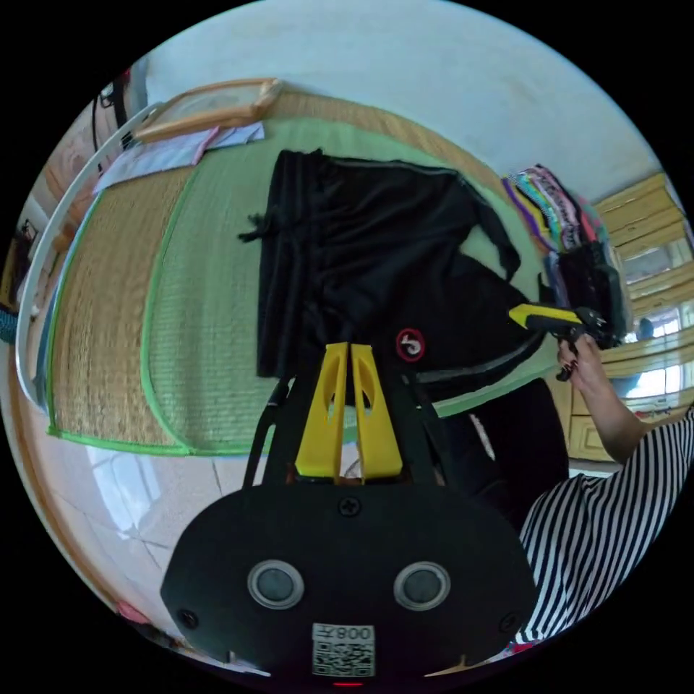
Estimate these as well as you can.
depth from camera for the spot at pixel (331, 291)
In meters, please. 0.281 m
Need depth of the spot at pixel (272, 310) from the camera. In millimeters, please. 249 mm
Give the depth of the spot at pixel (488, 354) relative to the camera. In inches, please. 14.3 in
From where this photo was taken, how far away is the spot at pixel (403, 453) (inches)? 2.6 in
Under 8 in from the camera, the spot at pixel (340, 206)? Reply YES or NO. NO
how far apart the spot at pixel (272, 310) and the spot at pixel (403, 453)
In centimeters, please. 23.7 cm
